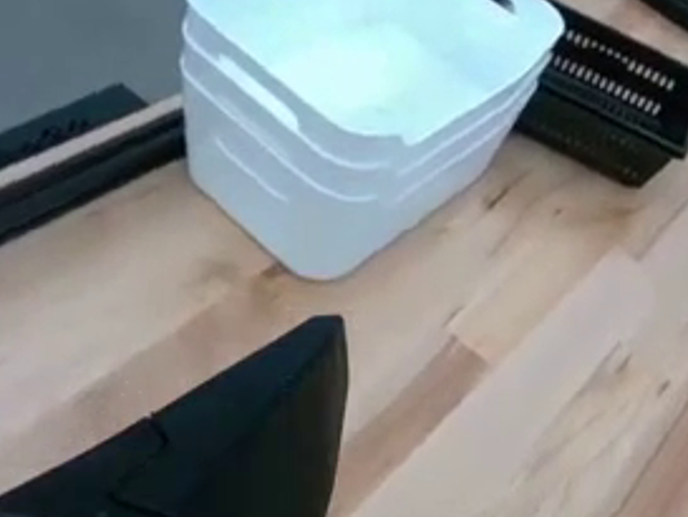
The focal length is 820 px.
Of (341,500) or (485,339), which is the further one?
(485,339)

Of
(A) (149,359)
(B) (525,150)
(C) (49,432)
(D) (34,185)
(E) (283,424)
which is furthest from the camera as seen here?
(B) (525,150)

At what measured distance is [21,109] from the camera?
170.6cm

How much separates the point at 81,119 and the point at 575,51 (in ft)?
1.706

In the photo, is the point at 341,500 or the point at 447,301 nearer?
the point at 341,500

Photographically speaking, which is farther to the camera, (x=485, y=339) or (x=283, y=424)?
(x=485, y=339)

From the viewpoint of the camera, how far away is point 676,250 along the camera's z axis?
554 mm

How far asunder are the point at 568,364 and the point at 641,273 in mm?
105

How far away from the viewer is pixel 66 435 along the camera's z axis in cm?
39.4

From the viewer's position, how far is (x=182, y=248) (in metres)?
0.472

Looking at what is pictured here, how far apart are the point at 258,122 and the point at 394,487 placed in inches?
7.57

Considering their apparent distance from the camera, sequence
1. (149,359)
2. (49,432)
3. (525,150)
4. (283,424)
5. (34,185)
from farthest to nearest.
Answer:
(525,150)
(34,185)
(149,359)
(49,432)
(283,424)

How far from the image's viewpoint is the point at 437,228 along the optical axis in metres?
0.519

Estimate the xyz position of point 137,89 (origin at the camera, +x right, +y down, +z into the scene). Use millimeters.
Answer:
(-431, -362, 1802)

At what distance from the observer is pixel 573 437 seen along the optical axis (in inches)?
17.40

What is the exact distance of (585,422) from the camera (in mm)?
449

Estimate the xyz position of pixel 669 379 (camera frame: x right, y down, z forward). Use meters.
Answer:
(0.199, 0.074, 0.481)

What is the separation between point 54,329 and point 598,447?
0.289 meters

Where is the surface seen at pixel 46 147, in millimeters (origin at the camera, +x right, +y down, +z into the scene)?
(-181, -70, 534)

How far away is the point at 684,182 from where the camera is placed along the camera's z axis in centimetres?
60.4

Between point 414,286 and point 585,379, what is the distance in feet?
0.376

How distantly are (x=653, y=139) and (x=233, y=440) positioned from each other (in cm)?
52.0

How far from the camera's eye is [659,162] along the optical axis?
547 mm
